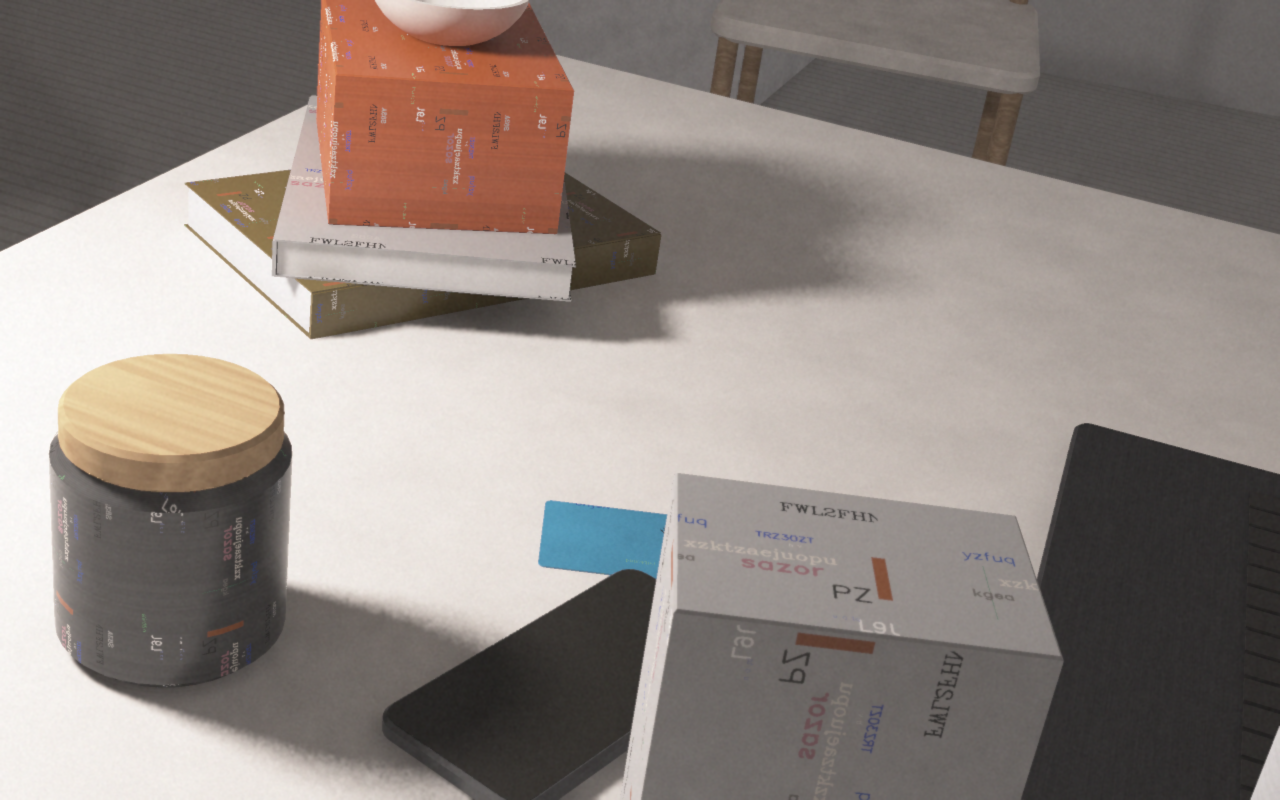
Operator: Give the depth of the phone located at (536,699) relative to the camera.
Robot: 0.634 m.
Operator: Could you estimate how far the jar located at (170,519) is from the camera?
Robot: 0.583 m.
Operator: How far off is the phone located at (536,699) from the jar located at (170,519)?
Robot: 0.151 m.
